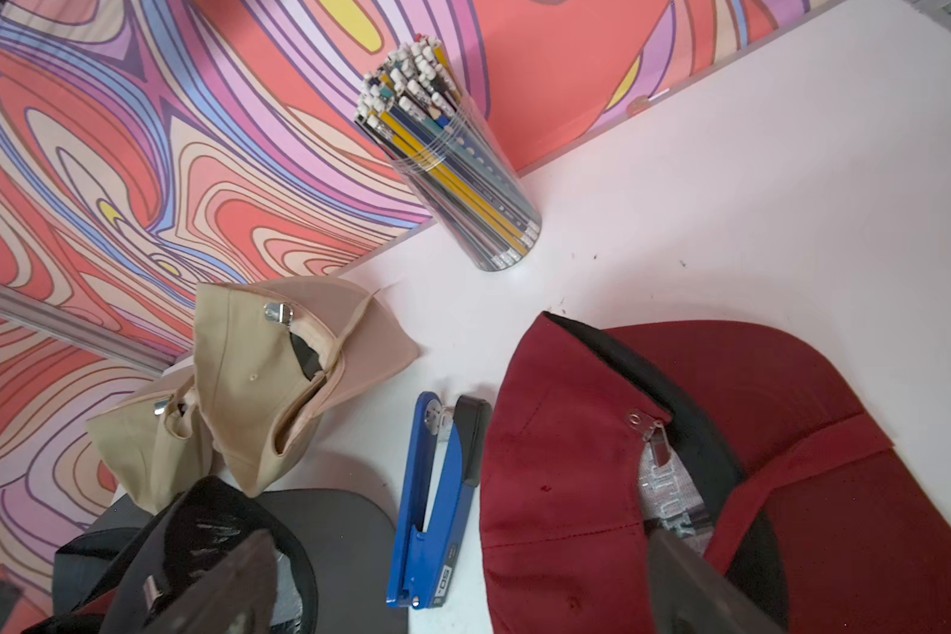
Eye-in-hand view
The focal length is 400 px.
> Required end-effector translation to the pencil jar located at [418, 114] (mm)? Leave out the unit. Use signs: + is right and up and forward.
(-37, 83, 264)
> Measured only along the gripper's pointing direction, how far away from the fingertips is the red strap located at [847, 440] (mm)? Leave out the unit.
108
> How far to the left or right of where the gripper is pointing is the red strap located at [847, 440] (mm)? Leave out the unit. Use signs: + is right.
206
> Camera view: the blue stapler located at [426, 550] left or right of the gripper?
left
